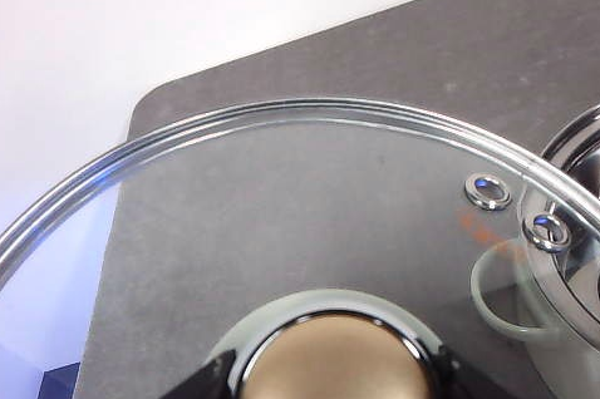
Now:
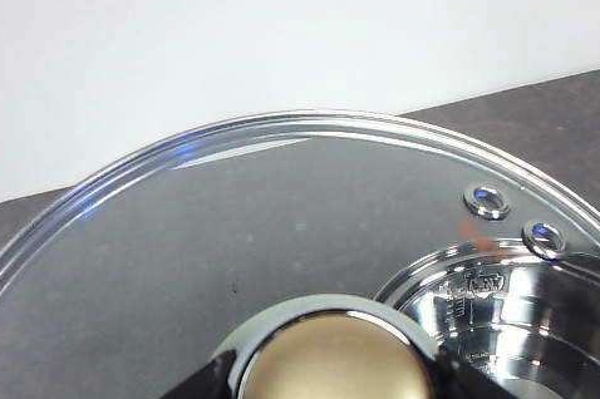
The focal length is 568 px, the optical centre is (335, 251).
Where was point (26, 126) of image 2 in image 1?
[177, 2]
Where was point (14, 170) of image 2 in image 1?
[170, 50]
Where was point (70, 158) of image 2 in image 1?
[219, 34]
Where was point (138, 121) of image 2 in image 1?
out of view
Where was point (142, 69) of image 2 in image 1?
out of view
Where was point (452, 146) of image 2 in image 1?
moved
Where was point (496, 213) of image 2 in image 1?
moved
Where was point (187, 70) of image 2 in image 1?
out of view
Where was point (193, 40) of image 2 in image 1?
out of view
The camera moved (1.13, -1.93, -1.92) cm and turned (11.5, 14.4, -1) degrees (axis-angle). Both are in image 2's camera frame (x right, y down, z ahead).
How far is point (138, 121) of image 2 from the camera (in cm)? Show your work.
In image 1: out of view, so can't triangulate
Estimated depth ≈ 78.5 cm
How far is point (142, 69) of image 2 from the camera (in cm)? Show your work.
In image 1: out of view, so can't triangulate
Estimated depth ≈ 74.3 cm
